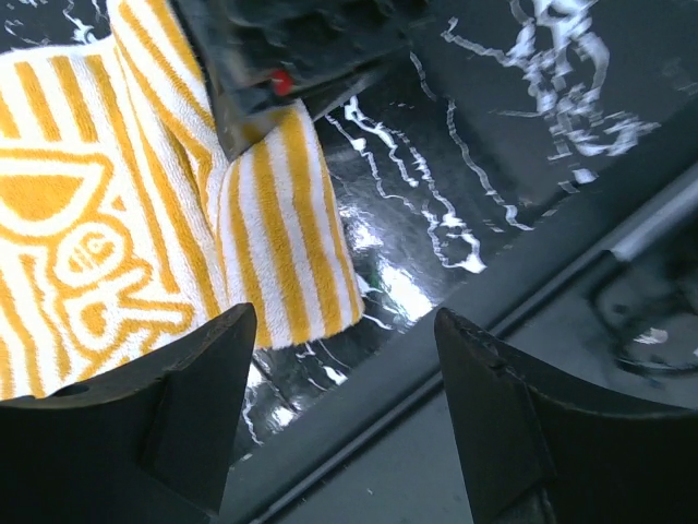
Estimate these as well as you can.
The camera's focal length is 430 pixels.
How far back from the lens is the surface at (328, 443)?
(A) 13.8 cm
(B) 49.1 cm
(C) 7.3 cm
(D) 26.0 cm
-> D
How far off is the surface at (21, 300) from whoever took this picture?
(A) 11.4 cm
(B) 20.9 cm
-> B
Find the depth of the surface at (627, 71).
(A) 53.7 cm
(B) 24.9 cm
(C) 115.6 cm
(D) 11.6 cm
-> B
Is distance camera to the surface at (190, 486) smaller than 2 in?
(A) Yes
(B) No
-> B
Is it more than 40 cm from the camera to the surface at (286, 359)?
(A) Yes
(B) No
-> B
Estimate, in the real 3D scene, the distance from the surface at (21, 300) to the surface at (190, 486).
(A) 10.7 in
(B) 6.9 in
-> B
